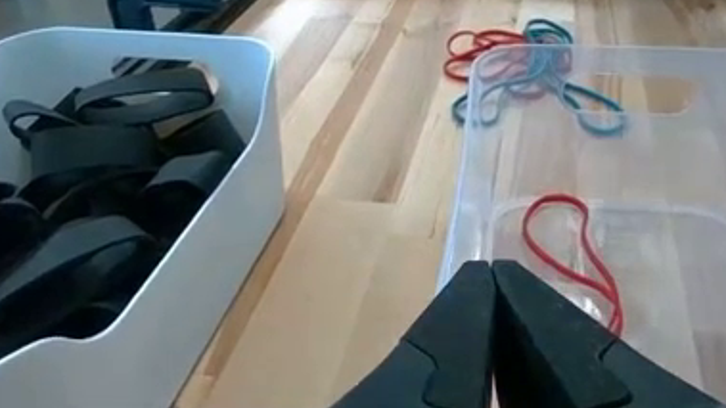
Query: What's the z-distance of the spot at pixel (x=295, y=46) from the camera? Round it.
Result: approx. 47 cm
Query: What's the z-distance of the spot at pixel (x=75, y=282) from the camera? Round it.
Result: approx. 22 cm
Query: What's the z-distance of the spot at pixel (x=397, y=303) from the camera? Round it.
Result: approx. 26 cm
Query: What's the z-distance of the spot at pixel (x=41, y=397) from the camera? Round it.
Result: approx. 17 cm
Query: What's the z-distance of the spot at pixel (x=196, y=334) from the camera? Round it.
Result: approx. 24 cm
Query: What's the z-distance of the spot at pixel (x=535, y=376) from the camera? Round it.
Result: approx. 7 cm
